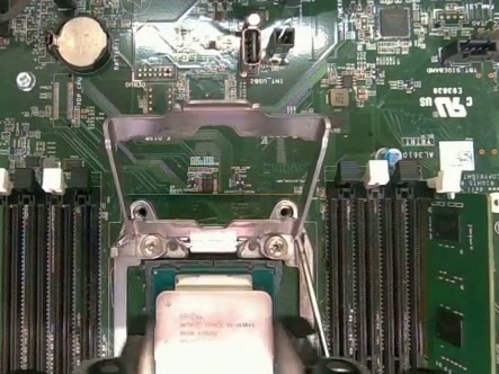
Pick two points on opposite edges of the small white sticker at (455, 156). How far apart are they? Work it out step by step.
Physical size ≈ 1.3 cm
Endpoints: (439, 156), (473, 156)
Size in the image = 473 - 439 = 34 px
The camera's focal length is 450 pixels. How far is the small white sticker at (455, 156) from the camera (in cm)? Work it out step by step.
Distance from the camera = focal length * physical size / size in the image = 450 * 1.3 / 34 = 17.2 cm
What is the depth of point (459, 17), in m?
0.174
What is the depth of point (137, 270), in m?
0.170
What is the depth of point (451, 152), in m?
0.171
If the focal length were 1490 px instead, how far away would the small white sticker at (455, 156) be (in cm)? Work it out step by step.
Distance from the camera = focal length * physical size / size in the image = 1490 * 1.3 / 34 = 57.0 cm
